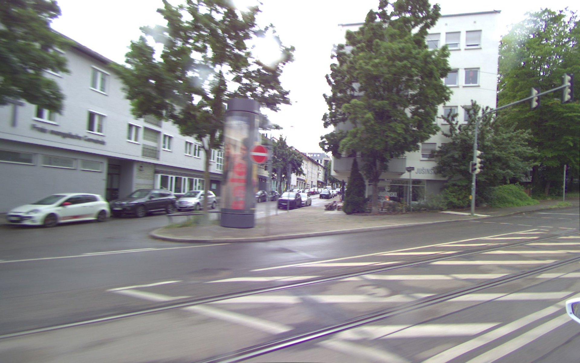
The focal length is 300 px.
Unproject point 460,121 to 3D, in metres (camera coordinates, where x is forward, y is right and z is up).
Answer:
(22.68, 12.81, 4.55)

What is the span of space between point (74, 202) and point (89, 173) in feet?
23.9

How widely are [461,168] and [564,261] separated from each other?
14.8 metres

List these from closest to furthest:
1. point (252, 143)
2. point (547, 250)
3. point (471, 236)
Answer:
point (547, 250) → point (471, 236) → point (252, 143)

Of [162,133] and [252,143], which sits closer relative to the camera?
[252,143]

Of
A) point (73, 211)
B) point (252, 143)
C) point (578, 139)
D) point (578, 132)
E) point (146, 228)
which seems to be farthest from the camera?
point (578, 139)

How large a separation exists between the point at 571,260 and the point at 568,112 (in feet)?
93.5

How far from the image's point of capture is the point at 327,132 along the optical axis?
22.2 meters

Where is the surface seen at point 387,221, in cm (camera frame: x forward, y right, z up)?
(1362, 434, -168)

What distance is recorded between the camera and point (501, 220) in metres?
14.3

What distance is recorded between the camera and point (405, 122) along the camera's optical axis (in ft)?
52.6

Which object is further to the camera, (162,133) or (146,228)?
(162,133)

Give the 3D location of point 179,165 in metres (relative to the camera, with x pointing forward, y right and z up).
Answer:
(29.42, -11.17, 1.70)

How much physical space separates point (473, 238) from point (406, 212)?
9.74 m

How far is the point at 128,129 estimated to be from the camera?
24.3 meters

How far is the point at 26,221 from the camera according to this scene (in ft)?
40.4

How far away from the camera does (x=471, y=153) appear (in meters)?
17.0

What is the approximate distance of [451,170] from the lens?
68.5 feet

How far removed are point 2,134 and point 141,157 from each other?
9664 mm

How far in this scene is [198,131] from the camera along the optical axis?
13.2 metres

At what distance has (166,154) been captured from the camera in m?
27.4

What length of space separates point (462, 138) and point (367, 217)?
347 inches

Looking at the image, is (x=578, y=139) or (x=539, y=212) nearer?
(x=539, y=212)
